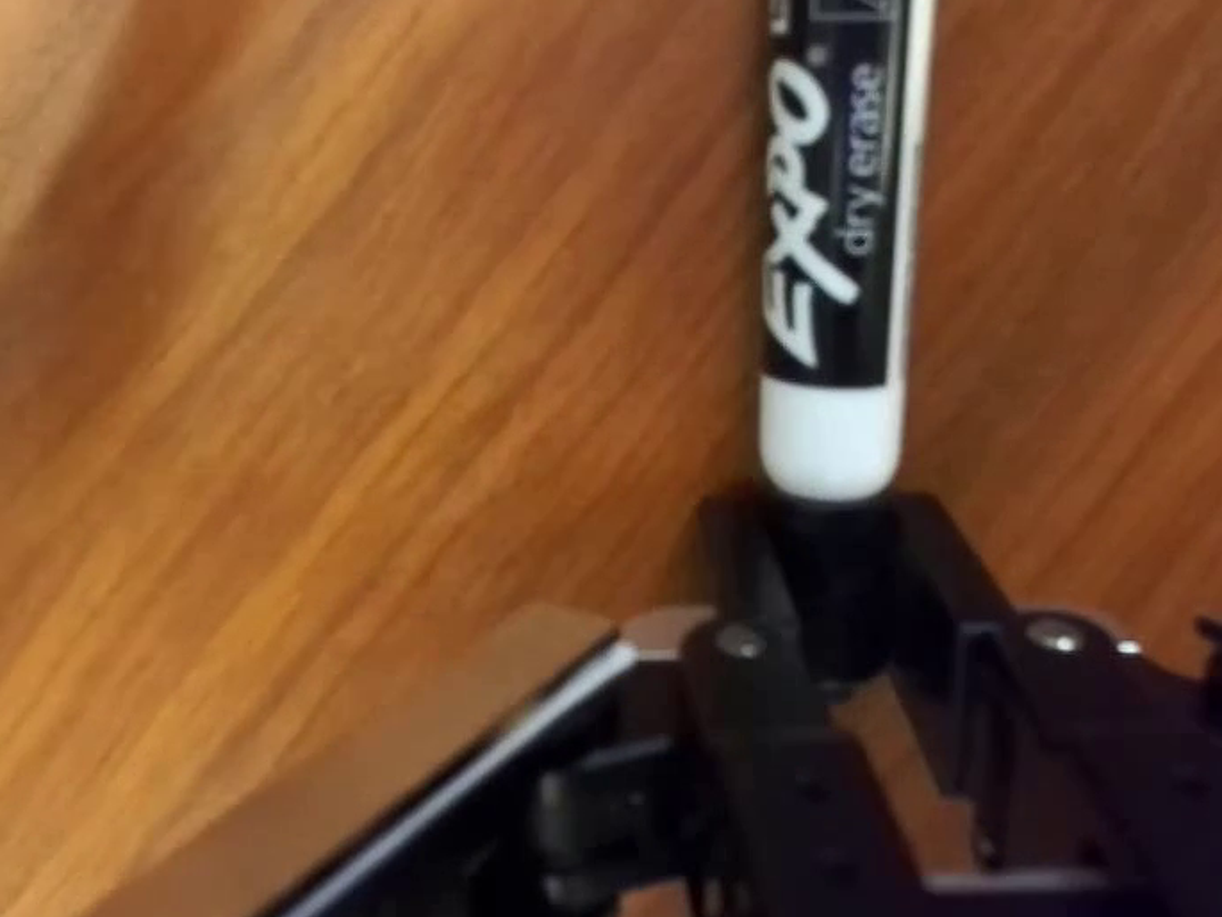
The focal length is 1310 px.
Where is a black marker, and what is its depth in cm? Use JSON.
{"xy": [841, 148], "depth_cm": 14.0}
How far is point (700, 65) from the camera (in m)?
0.151
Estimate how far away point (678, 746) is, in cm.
11.7
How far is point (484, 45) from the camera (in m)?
0.148
